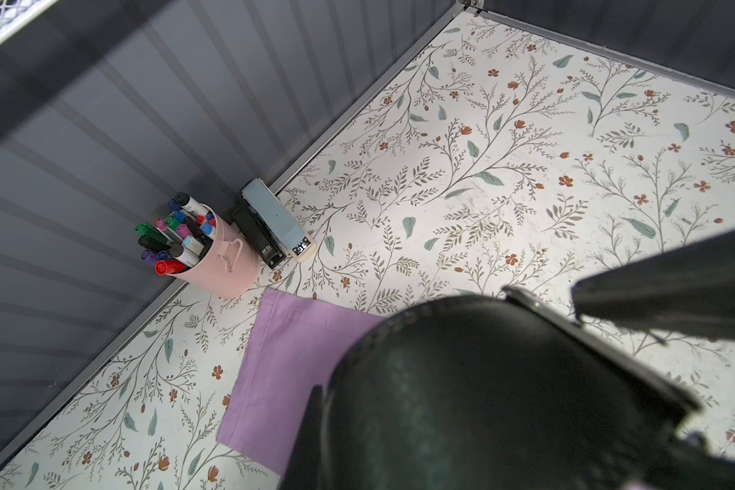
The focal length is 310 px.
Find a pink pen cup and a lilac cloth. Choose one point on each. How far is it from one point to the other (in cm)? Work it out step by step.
Pink pen cup: pixel (224, 272), depth ~ 40.4 cm
Lilac cloth: pixel (303, 333), depth ~ 41.0 cm
Gap in the image plane ~ 12.9 cm
Depth gap = 41.0 - 40.4 = 0.6 cm
Total distance = sqrt(gap in the image plane**2 + depth gap**2) = sqrt(12.9**2 + 0.6**2) = 12.9 cm
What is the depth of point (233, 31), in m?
0.374
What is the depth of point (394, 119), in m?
0.523
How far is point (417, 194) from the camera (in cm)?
45.5
